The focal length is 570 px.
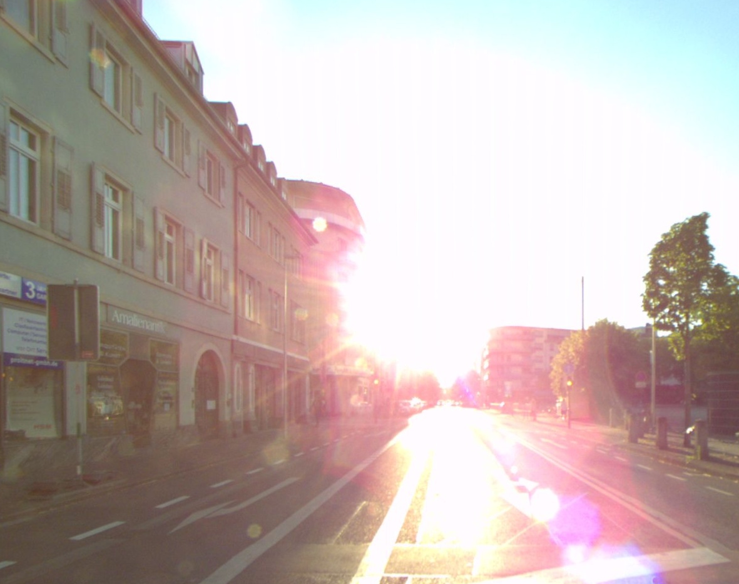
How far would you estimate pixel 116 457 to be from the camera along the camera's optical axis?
1526 cm

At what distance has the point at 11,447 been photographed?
12.5 meters

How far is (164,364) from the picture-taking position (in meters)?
19.1

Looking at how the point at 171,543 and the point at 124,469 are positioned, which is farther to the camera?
the point at 124,469

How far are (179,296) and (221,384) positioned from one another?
4.57 m

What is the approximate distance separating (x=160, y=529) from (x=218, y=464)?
6.70 meters

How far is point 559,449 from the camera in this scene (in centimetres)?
1739

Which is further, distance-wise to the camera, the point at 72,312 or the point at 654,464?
the point at 654,464

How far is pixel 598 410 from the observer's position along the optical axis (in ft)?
124

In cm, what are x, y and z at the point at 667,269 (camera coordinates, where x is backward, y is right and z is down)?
(-1636, 907, -77)

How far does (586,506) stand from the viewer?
7831mm

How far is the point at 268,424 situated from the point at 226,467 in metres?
12.8

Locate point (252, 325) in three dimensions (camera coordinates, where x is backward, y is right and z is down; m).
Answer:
(-25.83, -4.69, 1.60)

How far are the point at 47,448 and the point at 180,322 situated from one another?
22.5 ft

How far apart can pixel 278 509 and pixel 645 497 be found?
606cm

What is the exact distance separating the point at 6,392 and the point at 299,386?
70.9 feet

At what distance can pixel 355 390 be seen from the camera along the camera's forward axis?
53726mm

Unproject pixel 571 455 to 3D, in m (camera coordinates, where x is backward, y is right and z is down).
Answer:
(-15.25, 5.88, 4.68)

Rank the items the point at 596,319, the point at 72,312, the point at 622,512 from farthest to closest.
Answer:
the point at 596,319 > the point at 72,312 > the point at 622,512

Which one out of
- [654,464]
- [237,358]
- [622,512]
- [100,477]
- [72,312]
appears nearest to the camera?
[622,512]

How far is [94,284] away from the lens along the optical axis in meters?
15.2

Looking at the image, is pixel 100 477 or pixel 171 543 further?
pixel 100 477

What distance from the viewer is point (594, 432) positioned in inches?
1021
